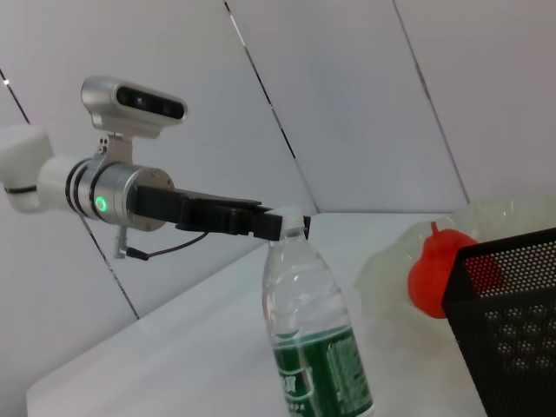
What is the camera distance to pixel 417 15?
63.3 centimetres

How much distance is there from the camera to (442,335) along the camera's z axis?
1.545 ft

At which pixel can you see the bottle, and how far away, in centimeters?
(318, 348), 35.7 centimeters

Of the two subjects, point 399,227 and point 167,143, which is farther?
point 167,143

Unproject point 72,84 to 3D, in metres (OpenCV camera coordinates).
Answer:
(-0.343, -0.203, 0.861)

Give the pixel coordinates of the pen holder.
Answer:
[512,321]

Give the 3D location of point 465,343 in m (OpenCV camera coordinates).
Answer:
(0.103, 0.076, 0.302)

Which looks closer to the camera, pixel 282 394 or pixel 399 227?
pixel 282 394

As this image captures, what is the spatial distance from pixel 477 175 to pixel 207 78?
1.697 feet

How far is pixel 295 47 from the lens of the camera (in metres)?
0.87

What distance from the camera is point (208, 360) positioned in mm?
633

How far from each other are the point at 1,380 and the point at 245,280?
40.7cm

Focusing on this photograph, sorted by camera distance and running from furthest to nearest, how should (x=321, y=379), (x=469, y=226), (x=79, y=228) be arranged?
1. (x=79, y=228)
2. (x=469, y=226)
3. (x=321, y=379)

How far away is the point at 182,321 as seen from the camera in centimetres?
80.6

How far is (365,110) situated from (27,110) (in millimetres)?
527

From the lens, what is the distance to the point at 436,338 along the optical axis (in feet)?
1.55

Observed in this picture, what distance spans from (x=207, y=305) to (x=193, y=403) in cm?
28.2

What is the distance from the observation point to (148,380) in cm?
65.5

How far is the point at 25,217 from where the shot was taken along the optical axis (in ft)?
2.75
